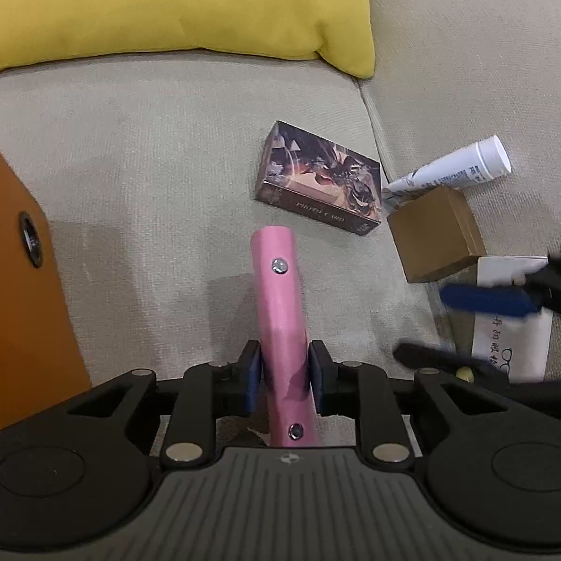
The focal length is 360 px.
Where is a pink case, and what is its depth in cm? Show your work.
Pixel: (282, 324)
Edge pixels: (260, 339), (306, 334)
Size in the image = √((306 - 260)² + (339 - 334)²) = 46 px
Real size ≈ 1.9 cm
Depth = focal length × real size / size in the image = 360 × 1.9 / 46 = 14.9 cm
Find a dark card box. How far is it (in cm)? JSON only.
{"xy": [320, 177], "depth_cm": 23.0}
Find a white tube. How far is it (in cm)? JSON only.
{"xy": [452, 170], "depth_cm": 23.5}
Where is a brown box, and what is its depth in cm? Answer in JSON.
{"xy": [438, 234], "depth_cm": 24.9}
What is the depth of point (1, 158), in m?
0.101
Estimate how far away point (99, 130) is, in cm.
20.6
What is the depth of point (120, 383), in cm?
8.6
